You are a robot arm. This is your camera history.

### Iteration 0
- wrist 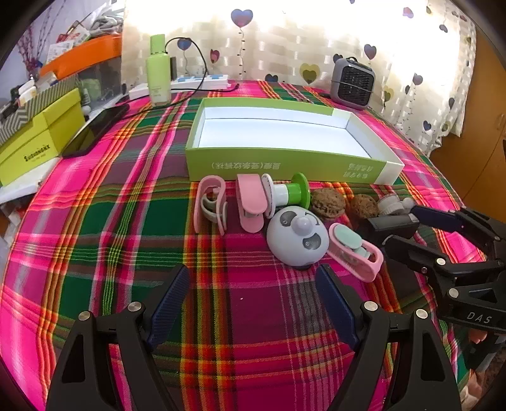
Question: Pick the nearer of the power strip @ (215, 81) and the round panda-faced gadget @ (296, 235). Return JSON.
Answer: {"result": "round panda-faced gadget"}


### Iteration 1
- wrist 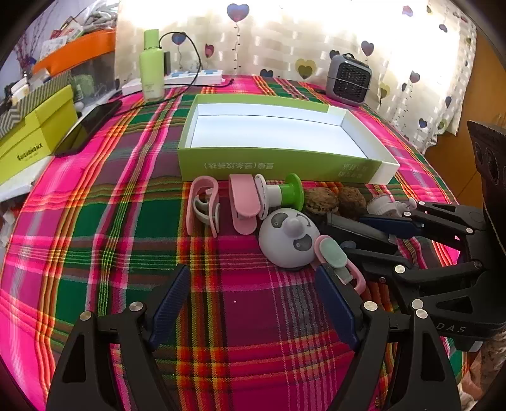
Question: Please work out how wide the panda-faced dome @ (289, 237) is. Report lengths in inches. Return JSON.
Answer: {"result_in": 1.5}

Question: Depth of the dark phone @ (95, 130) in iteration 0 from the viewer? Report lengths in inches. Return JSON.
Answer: {"result_in": 9.0}

